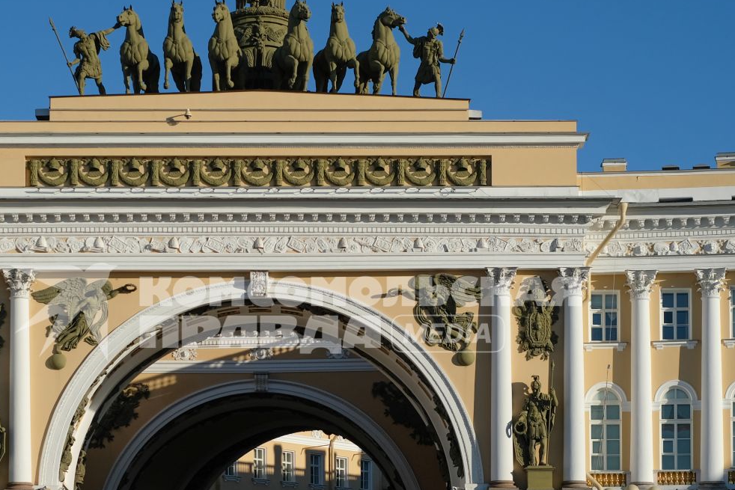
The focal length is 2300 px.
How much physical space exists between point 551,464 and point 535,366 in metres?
2.56

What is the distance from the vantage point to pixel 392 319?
5936 centimetres

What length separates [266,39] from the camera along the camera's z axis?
6267 centimetres

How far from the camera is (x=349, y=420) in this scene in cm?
7008

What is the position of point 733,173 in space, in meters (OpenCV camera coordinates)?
(9.57, -1.86, 60.67)

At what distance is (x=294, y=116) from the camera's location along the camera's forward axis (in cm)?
5966

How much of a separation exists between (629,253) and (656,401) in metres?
3.93

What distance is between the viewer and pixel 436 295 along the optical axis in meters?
59.1

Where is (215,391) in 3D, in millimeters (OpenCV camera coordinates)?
(-4556, 4388, 68665)

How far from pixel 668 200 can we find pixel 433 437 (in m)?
9.01

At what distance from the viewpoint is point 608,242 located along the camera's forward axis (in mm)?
60196

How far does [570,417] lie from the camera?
58715mm

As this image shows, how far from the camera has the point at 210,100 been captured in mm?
59664

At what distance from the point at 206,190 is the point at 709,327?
1355 cm

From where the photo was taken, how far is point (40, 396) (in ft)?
193

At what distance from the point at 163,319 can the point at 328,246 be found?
4621mm

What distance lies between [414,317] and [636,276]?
6016 mm

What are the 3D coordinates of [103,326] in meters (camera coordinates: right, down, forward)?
(-6.77, 2.09, 58.87)
